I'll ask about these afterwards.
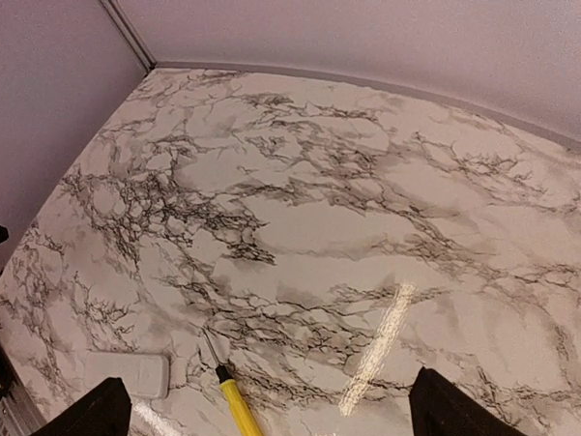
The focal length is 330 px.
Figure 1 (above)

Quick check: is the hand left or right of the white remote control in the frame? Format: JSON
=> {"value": "right"}
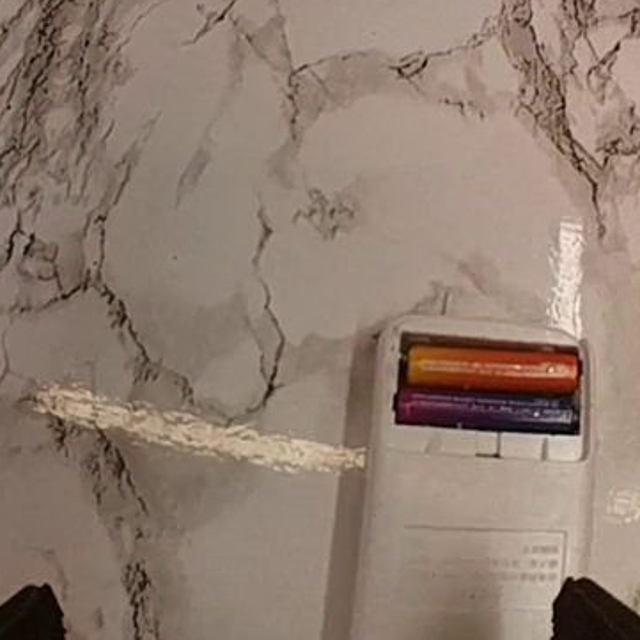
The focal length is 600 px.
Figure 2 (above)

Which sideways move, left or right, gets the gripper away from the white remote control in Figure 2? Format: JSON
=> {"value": "left"}
